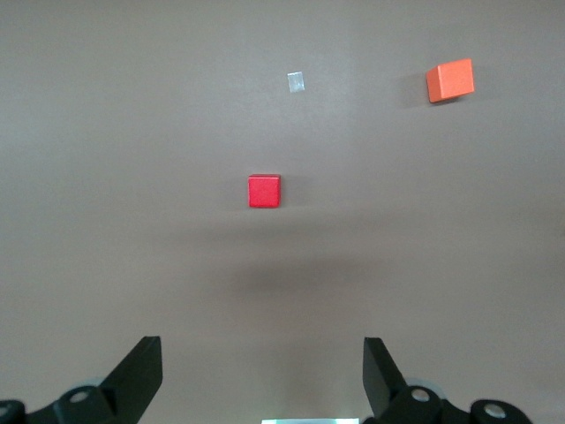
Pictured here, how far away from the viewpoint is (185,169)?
59.0cm

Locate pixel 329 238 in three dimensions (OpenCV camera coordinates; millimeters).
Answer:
(79, 39, 606)

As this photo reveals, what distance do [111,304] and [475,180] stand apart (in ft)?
2.274

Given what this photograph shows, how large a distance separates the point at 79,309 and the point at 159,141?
358 millimetres

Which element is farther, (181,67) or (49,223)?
(49,223)

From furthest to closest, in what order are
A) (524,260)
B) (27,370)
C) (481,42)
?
(27,370) > (524,260) > (481,42)

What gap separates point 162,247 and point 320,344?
34.2cm

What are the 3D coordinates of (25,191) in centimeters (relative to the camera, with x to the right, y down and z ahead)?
(-46.4, -4.4, 60.5)

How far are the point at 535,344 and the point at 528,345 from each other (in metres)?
0.013

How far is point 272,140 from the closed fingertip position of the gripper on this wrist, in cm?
45.4

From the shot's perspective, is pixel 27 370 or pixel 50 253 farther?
pixel 27 370

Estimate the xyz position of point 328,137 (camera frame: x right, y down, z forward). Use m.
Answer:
(0.073, -0.131, 0.574)

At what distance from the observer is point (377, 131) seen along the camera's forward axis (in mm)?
570

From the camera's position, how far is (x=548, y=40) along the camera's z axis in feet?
1.760

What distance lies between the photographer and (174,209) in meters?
0.604

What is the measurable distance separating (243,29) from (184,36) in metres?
0.095

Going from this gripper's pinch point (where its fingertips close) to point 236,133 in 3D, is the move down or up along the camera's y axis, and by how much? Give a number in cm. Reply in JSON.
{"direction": "up", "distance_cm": 20.0}

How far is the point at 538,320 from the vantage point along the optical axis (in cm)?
62.4

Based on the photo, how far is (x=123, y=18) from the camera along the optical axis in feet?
1.794

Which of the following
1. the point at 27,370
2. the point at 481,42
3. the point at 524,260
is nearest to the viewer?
the point at 481,42

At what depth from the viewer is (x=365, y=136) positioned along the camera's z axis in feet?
1.876

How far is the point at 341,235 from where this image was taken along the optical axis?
60.4 cm

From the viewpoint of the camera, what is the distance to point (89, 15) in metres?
0.548

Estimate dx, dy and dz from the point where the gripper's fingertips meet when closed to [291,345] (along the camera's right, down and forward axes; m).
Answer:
(0.023, 0.184, 0.482)

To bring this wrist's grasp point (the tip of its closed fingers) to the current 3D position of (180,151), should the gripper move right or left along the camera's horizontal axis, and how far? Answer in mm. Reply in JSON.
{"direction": "left", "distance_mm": 169}

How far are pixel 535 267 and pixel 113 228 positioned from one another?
76.0 centimetres

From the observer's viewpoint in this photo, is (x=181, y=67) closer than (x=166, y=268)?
Yes
